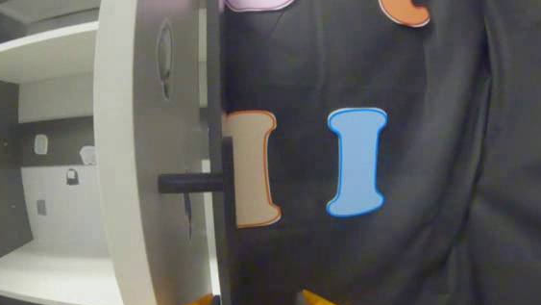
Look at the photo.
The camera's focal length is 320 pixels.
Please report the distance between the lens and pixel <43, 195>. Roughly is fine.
22 inches
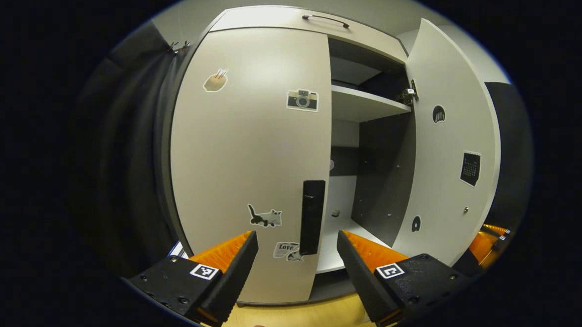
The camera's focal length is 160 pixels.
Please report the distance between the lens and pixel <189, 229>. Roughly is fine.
8 inches
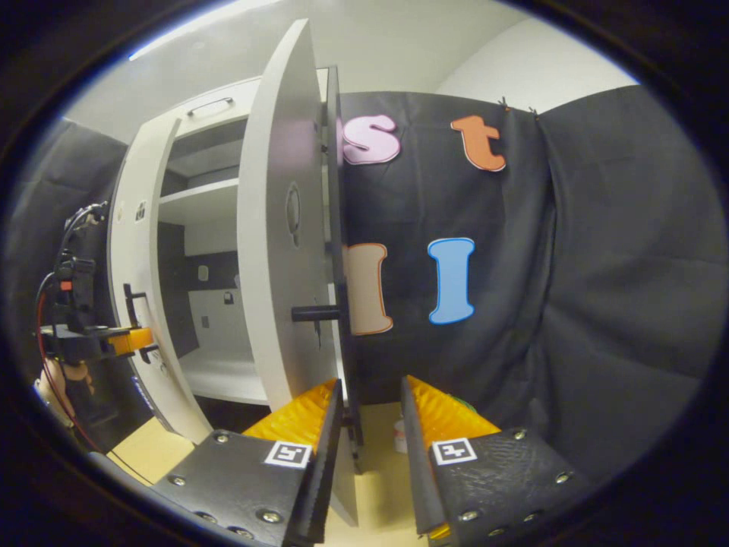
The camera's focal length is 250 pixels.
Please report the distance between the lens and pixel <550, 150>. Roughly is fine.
23 inches
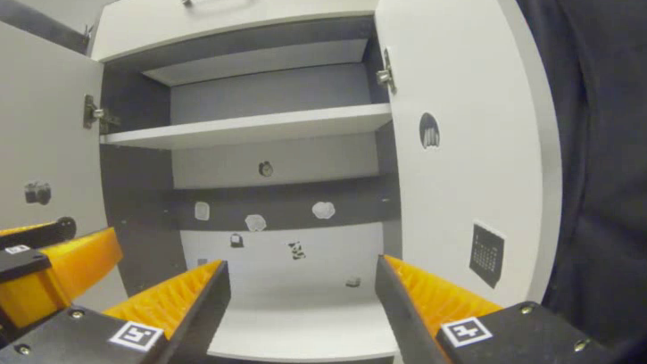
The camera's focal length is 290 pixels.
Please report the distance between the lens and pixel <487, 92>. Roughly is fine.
6 inches
